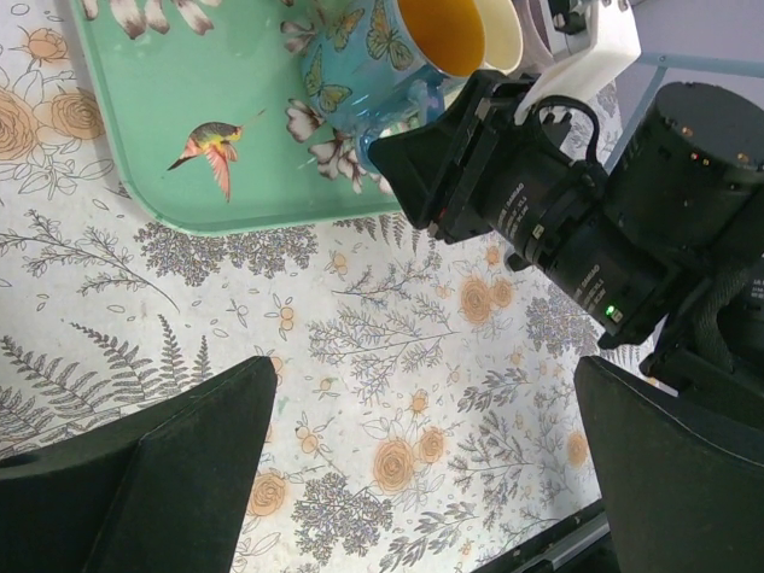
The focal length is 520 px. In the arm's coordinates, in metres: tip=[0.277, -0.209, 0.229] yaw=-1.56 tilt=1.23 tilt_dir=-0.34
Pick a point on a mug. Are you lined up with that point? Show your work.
Mug: at (396, 51)
Where the gripper would land if lowered straight down: (174, 383)
Gap right in the image ≈ 0.074 m
Gap up in the image ≈ 0.203 m
Image right, in the arm's axes = (cos(yaw), sin(yaw)) = (cos(-1.56), sin(-1.56)) = (0.011, -1.000)
Image up, in the arm's axes = (-sin(yaw), cos(yaw)) = (1.000, 0.011)
Move = gap right × image right + gap up × image up = 0.074 × (0.011, -1.000) + 0.203 × (1.000, 0.011) = (0.204, -0.072) m
Target = tip + move = (0.277, -0.209) + (0.204, -0.072) = (0.481, -0.281) m
Length of the move = √(0.204² + (-0.072)²) = 0.216 m
Lined up (within 0.02 m)? 0.216 ≥ 0.02, so no
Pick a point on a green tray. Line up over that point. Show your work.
Green tray: at (179, 79)
Where the gripper would land if lowered straight down: (174, 383)
Gap right in the image ≈ -0.020 m
Gap up in the image ≈ 0.189 m
Image right, in the arm's axes = (cos(yaw), sin(yaw)) = (cos(-1.56), sin(-1.56)) = (0.011, -1.000)
Image up, in the arm's axes = (-sin(yaw), cos(yaw)) = (1.000, 0.011)
Move = gap right × image right + gap up × image up = -0.020 × (0.011, -1.000) + 0.189 × (1.000, 0.011) = (0.189, 0.022) m
Target = tip + move = (0.277, -0.209) + (0.189, 0.022) = (0.466, -0.187) m
Length of the move = √(0.189² + 0.022²) = 0.190 m
Lined up to begin with (within 0.02 m)? 0.190 ≥ 0.02, so no
